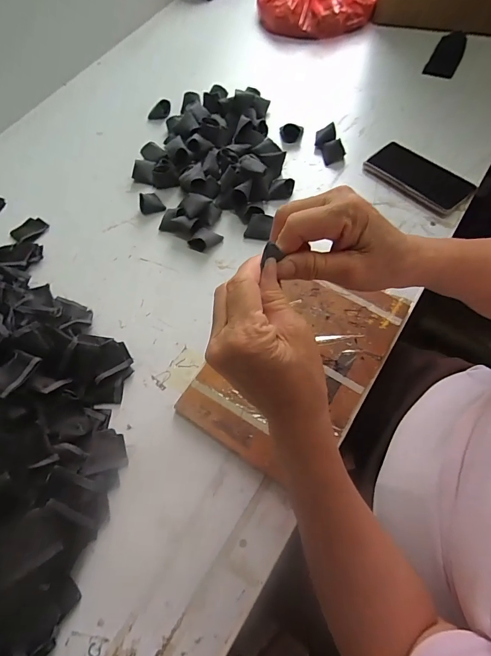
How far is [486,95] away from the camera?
0.67 m

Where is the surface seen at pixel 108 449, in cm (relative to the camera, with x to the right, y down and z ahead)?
(-15.9, 14.1, 41.7)

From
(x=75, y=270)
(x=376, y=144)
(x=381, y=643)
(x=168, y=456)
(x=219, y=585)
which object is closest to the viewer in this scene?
(x=381, y=643)

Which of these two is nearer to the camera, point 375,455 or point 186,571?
point 186,571

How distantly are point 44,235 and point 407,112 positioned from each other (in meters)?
0.67

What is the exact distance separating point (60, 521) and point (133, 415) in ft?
0.42

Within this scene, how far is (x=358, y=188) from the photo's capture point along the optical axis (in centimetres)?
58.3

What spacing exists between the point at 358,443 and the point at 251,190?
1.337 ft

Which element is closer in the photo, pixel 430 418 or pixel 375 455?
pixel 430 418

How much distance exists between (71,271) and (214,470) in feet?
1.24

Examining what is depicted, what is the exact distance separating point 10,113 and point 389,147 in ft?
3.08

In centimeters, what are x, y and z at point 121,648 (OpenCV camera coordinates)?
(-12.0, 30.8, 34.7)

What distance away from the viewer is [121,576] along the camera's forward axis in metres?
0.37

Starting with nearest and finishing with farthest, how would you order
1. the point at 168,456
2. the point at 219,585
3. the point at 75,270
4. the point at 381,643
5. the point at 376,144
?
the point at 381,643, the point at 219,585, the point at 168,456, the point at 75,270, the point at 376,144

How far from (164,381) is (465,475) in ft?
1.10

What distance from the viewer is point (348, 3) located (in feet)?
2.46

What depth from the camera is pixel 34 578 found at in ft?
1.11

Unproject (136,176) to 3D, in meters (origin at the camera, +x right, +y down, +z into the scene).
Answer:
(-0.193, -0.270, 0.641)

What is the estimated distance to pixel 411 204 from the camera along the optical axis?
0.55 meters

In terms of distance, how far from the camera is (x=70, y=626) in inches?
13.98

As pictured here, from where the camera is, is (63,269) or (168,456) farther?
(63,269)

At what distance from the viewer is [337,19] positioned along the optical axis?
758mm

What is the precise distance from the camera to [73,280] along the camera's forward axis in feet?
1.82
